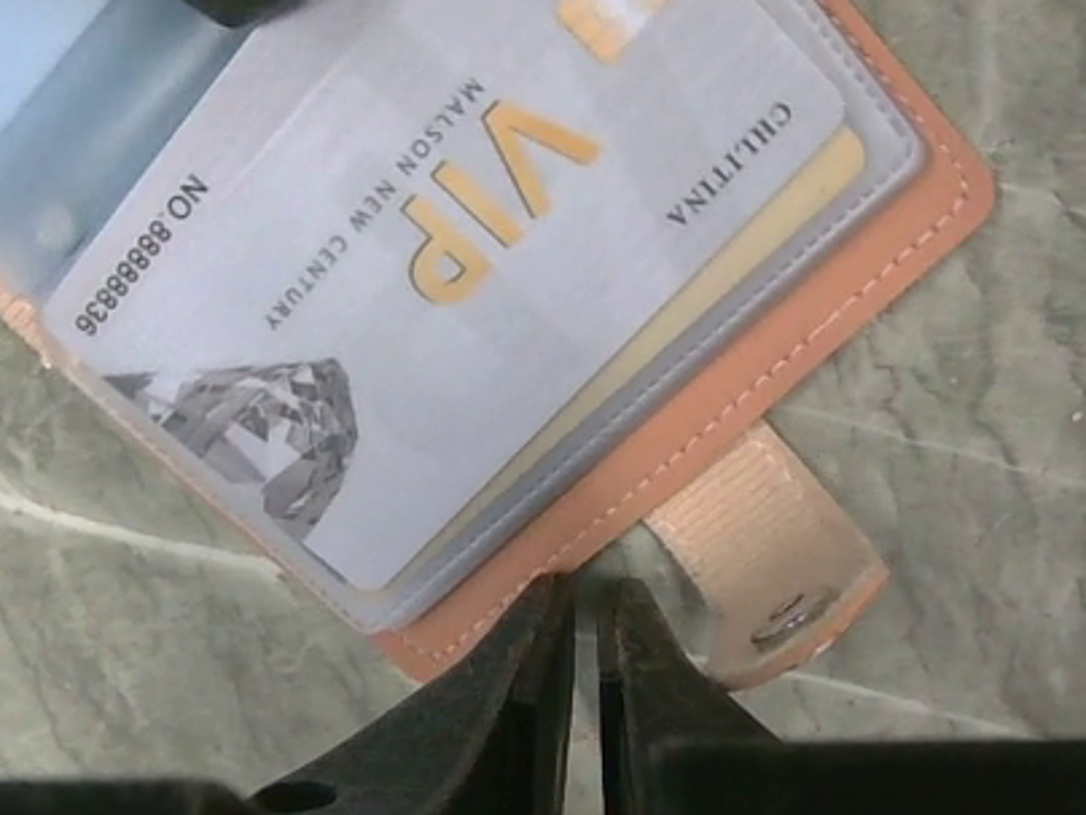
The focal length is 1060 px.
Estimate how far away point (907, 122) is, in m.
0.124
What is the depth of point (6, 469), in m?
0.149
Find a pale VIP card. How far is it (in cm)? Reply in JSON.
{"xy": [447, 184], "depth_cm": 12.1}
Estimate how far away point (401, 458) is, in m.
0.134
